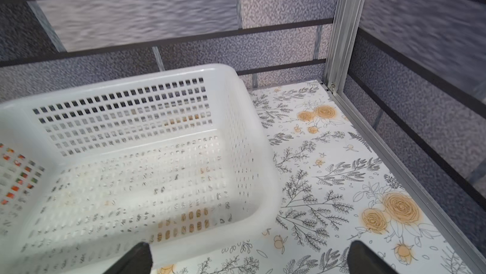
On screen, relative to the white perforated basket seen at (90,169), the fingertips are lower.
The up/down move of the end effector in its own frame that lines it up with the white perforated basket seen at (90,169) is 0.10 metres down.
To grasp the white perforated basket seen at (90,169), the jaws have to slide left.
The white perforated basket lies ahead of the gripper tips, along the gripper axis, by 0.21 metres.
